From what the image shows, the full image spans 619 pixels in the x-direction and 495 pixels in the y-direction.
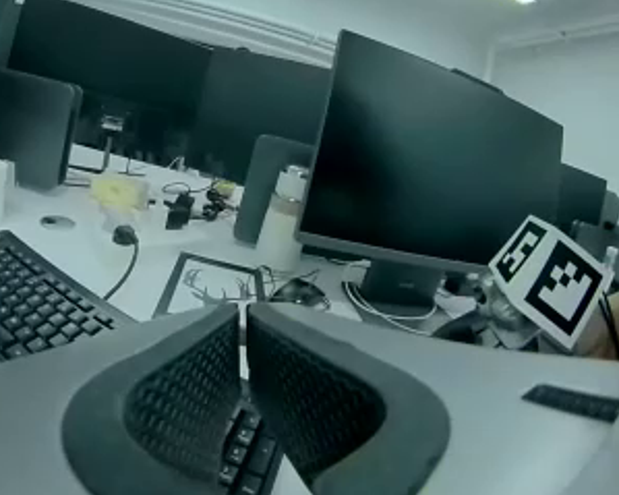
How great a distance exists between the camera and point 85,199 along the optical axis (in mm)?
585

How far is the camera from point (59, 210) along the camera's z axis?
498 mm

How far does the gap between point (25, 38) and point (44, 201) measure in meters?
0.433

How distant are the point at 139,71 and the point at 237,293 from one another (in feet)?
2.177

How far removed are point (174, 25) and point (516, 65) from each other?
4107 millimetres

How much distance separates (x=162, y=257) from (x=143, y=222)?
0.080 metres

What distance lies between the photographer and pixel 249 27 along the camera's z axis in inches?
104.18

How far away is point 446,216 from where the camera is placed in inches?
20.15

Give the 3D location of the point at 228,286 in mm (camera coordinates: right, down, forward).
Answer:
(-126, 66, 500)

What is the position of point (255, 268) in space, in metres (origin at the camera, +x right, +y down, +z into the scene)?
(-0.099, 0.041, 0.593)

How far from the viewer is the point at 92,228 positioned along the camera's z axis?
0.497 meters

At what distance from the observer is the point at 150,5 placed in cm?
226.7

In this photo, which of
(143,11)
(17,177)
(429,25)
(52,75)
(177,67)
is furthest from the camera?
(429,25)

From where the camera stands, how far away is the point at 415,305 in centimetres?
64.9

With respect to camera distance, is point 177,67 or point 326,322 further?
point 177,67

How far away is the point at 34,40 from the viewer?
1.480 ft

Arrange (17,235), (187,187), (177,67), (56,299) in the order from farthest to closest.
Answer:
(187,187), (177,67), (17,235), (56,299)

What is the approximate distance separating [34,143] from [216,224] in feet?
1.496

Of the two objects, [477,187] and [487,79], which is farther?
[487,79]

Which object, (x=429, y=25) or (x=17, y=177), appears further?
(x=429, y=25)

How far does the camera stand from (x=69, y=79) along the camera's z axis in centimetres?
55.9

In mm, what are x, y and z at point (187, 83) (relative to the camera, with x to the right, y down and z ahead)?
(-349, -471, 775)

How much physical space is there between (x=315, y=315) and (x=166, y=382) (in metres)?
0.051
